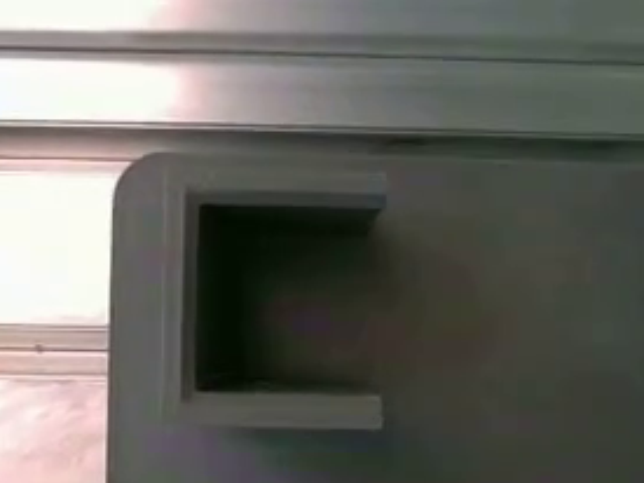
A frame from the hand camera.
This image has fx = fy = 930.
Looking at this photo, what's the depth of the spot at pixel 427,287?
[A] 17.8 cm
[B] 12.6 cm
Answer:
[A] 17.8 cm
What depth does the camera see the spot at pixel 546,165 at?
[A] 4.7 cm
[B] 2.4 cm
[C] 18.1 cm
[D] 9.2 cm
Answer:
[C] 18.1 cm
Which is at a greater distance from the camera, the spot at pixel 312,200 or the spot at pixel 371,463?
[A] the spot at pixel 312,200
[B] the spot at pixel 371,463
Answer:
[B] the spot at pixel 371,463
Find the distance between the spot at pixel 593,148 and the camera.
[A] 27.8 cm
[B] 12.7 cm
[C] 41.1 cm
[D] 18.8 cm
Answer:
[D] 18.8 cm
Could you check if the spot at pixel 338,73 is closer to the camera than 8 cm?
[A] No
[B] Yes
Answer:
[A] No
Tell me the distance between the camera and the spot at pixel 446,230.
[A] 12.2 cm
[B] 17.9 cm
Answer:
[B] 17.9 cm
